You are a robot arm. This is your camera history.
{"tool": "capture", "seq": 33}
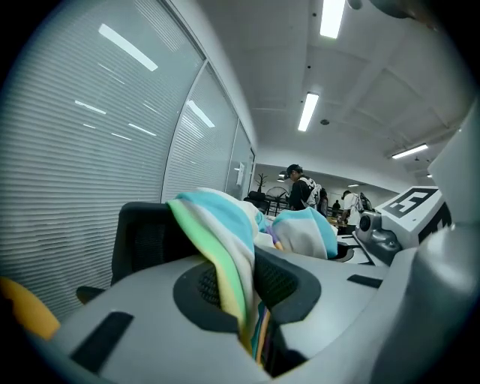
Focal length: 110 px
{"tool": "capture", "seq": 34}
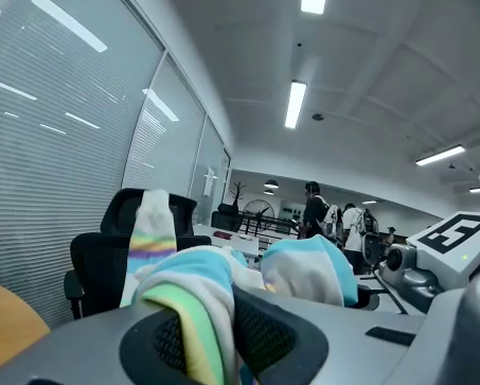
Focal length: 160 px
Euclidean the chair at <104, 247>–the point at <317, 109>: 3554 mm
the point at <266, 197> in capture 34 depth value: 3813 mm
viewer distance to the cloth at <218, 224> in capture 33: 95 mm
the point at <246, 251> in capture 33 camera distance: 93 mm
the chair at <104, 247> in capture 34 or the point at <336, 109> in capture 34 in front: the chair at <104, 247> in capture 34
